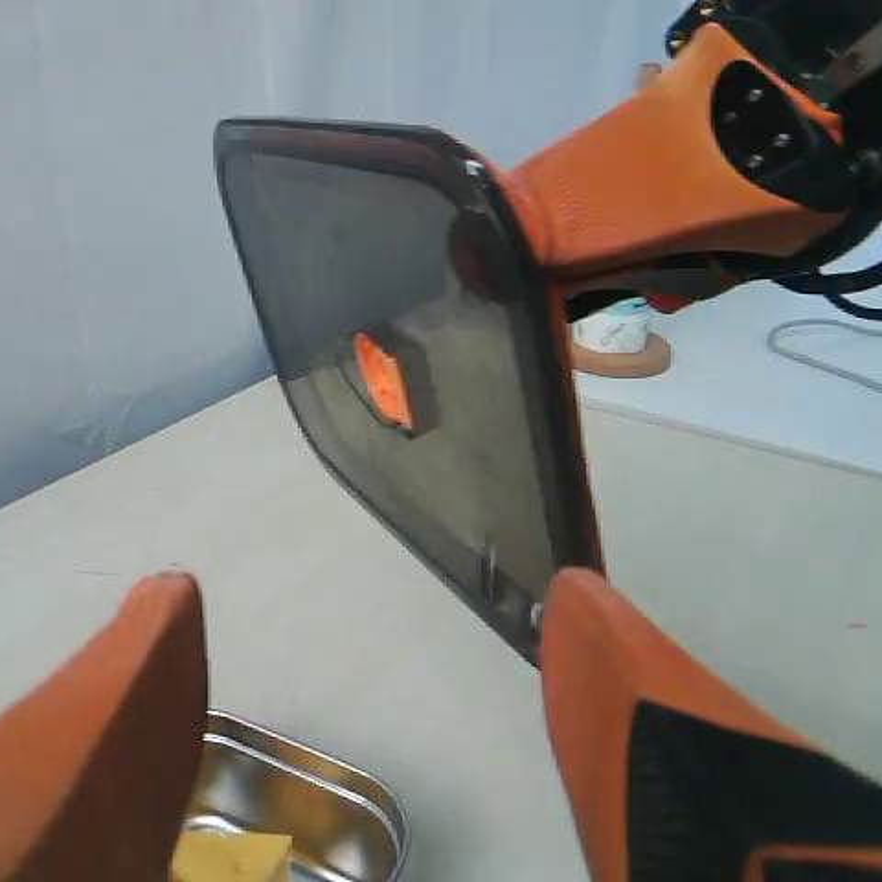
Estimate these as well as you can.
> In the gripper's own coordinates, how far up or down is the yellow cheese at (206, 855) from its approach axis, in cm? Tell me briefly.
Move 26.9 centimetres down.
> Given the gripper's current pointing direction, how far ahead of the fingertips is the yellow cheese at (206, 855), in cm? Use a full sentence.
Ignoring sideways offset, the yellow cheese at (206, 855) is ahead of the fingertips along the tool axis by 21.7 centimetres.
